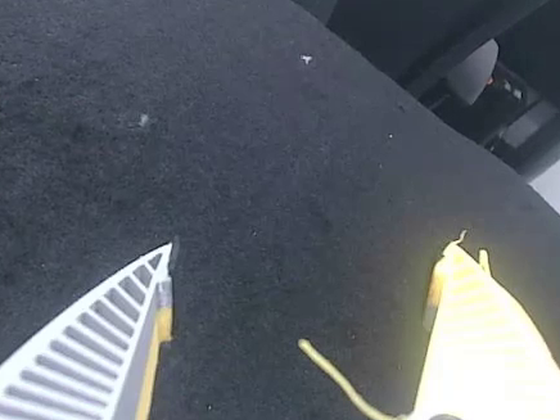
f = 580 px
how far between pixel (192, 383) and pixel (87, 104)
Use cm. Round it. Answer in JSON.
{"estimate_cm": 13}
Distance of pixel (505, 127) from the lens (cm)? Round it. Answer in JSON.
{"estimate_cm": 165}
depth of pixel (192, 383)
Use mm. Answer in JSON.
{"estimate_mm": 205}
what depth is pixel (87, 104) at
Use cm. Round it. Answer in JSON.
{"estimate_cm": 26}
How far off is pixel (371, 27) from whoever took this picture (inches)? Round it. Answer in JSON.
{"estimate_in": 26}
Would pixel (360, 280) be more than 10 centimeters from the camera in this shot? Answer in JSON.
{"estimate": true}
